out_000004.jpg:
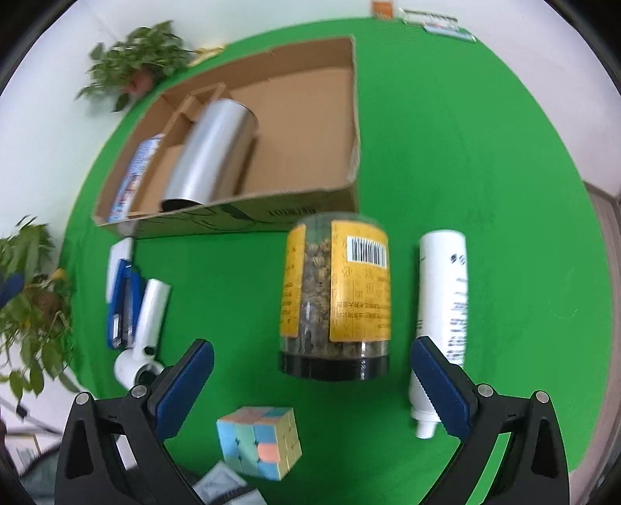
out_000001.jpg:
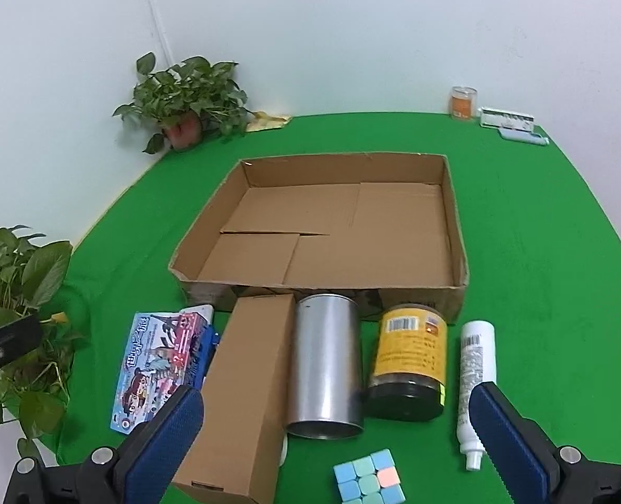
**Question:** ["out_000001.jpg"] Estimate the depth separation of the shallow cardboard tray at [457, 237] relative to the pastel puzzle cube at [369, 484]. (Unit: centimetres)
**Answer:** 20 centimeters

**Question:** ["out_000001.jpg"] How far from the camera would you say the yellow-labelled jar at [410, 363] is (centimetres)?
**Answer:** 29 centimeters

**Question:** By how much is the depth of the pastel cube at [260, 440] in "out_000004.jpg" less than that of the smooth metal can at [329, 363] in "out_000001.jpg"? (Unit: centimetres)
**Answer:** 15 centimeters

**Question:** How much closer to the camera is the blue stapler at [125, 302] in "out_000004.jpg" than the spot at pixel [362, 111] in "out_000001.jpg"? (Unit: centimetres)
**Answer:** 80 centimeters

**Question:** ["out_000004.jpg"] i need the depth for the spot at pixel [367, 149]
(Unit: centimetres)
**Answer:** 27 centimeters

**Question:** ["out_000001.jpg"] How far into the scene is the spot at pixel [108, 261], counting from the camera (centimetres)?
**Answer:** 68 centimeters

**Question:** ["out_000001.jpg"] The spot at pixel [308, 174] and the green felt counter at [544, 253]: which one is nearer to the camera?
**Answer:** the green felt counter at [544, 253]

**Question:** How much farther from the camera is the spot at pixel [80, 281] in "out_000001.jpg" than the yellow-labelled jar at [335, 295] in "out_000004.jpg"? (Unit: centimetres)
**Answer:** 49 centimeters

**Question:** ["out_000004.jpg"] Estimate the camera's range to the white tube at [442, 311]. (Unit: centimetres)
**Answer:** 17 centimeters

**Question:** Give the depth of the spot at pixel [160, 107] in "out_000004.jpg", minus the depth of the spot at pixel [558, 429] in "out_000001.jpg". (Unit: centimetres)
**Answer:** 14 centimeters

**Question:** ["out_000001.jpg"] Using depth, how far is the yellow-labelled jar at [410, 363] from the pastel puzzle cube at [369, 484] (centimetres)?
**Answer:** 13 centimeters

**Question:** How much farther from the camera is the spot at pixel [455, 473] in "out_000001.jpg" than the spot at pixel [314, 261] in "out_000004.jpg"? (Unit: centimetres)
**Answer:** 8 centimeters

